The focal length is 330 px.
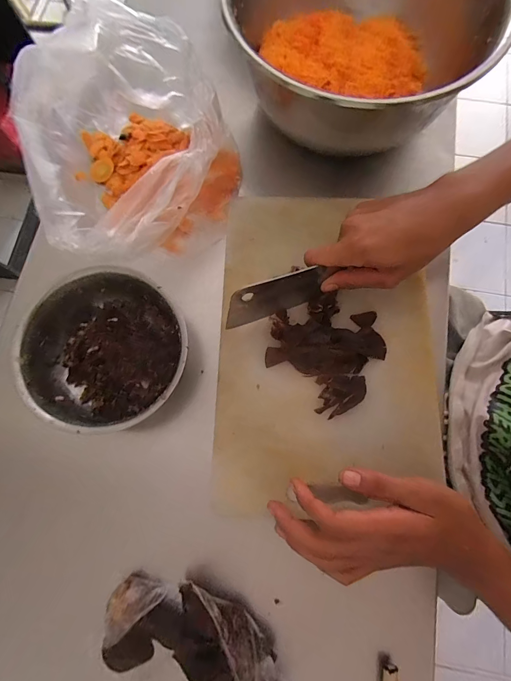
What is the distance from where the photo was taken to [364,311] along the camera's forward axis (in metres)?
0.36

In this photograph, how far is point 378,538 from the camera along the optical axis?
26.1 cm

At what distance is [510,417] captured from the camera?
1.207 ft

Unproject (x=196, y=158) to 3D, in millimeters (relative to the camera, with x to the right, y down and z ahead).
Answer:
(-56, -174, 316)

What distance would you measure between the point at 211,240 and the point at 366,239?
18.6 cm

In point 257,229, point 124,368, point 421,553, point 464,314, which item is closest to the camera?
point 421,553

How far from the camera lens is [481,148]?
6.275 ft

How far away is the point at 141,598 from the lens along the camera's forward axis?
28.3cm

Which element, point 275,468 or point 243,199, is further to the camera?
point 243,199

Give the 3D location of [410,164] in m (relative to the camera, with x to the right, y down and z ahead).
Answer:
(0.208, -0.235, 0.434)

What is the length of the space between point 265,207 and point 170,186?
117mm

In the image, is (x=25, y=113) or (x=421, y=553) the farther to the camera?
(x=25, y=113)

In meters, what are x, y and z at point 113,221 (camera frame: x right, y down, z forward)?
(-0.137, -0.115, 0.324)

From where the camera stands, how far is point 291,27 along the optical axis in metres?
0.40

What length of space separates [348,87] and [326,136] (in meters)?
0.09

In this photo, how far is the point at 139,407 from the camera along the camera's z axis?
33.0cm

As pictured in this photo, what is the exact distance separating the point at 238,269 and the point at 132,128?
0.784 ft

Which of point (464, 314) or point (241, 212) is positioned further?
point (464, 314)

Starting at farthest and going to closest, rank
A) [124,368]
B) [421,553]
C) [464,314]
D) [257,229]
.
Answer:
[464,314] → [257,229] → [124,368] → [421,553]

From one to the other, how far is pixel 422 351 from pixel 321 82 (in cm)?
35.4

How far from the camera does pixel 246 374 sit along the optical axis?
345 millimetres

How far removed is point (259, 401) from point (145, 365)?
0.12 meters

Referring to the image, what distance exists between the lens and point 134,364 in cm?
33.4
